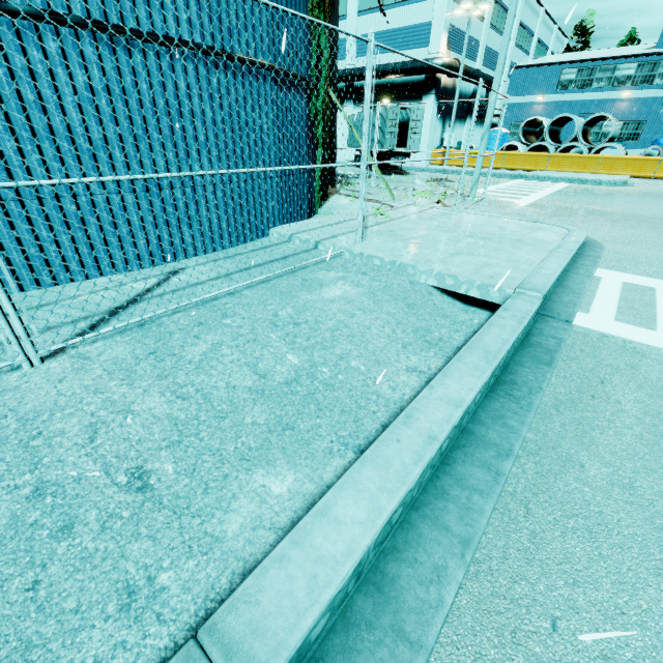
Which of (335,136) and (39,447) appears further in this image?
(335,136)

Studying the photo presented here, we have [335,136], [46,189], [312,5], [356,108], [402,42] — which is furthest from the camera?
[356,108]

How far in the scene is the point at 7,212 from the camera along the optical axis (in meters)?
4.02

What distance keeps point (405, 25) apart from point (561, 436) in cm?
3410

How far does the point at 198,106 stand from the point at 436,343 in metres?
4.99

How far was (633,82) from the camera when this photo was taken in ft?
84.3

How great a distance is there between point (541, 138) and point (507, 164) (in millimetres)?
3901

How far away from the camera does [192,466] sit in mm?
2344

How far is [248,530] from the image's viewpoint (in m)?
2.04

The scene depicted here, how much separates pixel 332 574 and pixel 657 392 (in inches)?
134

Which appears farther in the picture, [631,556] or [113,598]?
[631,556]

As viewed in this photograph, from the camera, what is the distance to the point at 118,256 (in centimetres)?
496

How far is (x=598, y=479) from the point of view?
7.34ft

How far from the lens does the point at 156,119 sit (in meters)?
4.70

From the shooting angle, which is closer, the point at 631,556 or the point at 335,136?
the point at 631,556

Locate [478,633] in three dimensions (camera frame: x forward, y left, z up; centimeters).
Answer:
(152, -67, -139)

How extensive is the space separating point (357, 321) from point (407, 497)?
8.00 ft

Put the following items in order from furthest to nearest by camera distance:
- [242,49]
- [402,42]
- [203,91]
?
[402,42]
[242,49]
[203,91]

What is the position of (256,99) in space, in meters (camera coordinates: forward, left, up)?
(5.91, 1.34, 4.13)

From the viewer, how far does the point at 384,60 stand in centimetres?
2770

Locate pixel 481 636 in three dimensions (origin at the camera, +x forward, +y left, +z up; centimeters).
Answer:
(151, -68, -139)

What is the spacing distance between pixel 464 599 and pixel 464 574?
0.33 feet

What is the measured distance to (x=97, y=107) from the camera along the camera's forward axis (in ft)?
13.7
